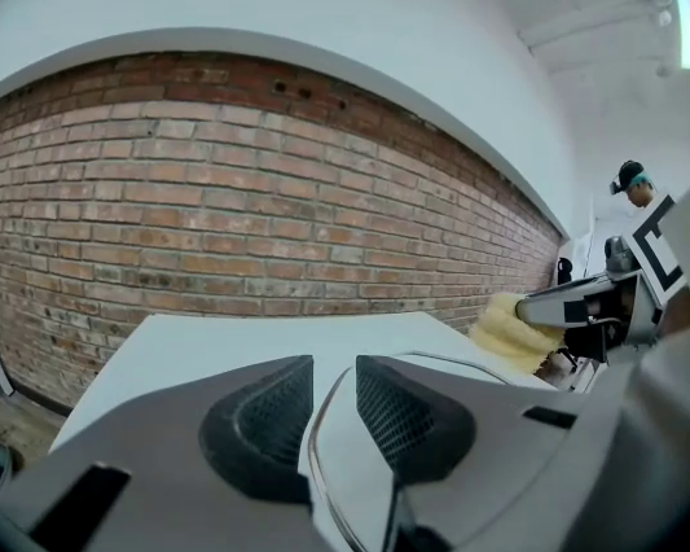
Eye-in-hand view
Prompt: I'm trying to tell which is farther from the camera, point (214,345) or point (328,302).
Response: point (328,302)

Prompt: I want to know how far point (411,250) is from the camera. [inches]
Response: 28.0

Prompt: Range to point (180,103)? [inches]
Response: 11.7

Prompt: Report the depth difference of point (467,329) with respect to point (272,95). [inches]
Response: 26.2

